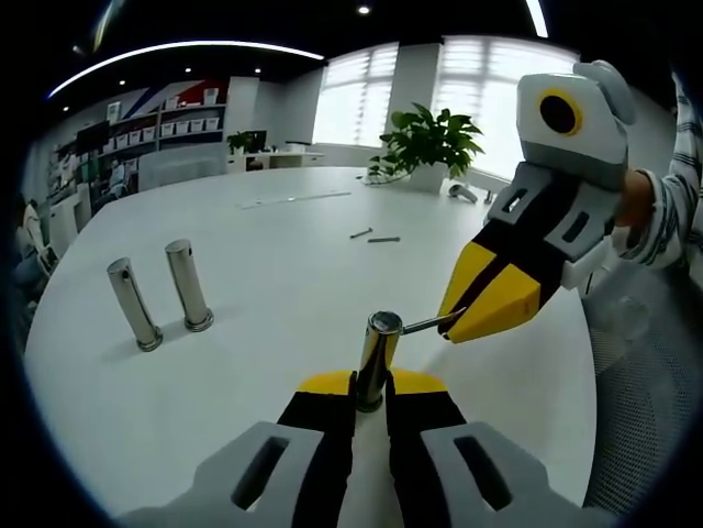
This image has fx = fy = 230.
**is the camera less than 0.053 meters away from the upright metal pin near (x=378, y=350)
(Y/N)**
N

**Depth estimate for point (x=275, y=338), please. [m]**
0.149

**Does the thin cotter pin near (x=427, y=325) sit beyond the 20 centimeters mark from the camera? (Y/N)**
N

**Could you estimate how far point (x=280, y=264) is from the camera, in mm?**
235

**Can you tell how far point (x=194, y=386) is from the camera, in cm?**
9.8

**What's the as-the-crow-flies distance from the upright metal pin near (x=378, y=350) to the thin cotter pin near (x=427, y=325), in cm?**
2.6

